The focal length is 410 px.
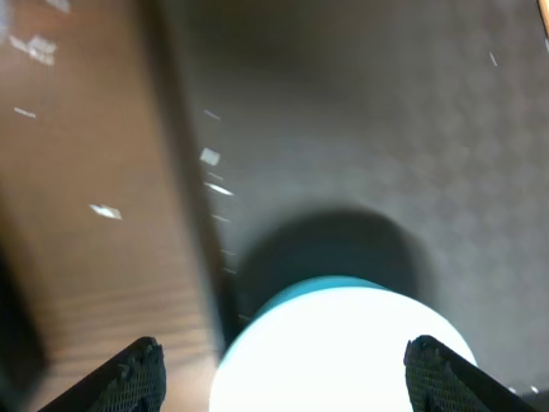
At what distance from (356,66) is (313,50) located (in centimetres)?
2.2

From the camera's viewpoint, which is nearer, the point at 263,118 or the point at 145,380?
the point at 145,380

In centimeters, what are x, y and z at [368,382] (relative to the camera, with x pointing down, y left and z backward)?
(9.8, -5.2, -22.6)

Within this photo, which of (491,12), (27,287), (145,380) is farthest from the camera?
(27,287)

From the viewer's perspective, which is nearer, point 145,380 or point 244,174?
point 145,380

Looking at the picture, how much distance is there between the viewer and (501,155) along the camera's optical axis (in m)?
0.208

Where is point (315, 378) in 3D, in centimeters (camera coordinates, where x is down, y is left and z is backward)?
(9.5, -2.2, -22.5)

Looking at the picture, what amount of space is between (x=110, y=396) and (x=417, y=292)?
185 millimetres

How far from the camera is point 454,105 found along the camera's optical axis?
203 millimetres

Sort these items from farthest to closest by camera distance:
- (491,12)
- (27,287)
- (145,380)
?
(27,287)
(491,12)
(145,380)

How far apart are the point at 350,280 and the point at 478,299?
0.073m

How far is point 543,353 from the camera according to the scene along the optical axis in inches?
8.98

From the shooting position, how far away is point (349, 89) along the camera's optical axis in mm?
200

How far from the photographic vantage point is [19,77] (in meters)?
0.199

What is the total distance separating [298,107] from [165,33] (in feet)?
0.233

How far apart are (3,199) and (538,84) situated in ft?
0.900

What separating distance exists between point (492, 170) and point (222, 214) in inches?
5.52

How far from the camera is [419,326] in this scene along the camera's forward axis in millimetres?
180

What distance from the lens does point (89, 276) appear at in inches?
8.56

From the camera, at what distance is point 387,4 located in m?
0.194

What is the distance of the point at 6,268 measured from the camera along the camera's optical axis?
215 millimetres

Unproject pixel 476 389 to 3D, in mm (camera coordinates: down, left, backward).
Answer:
(30, -33, -66)
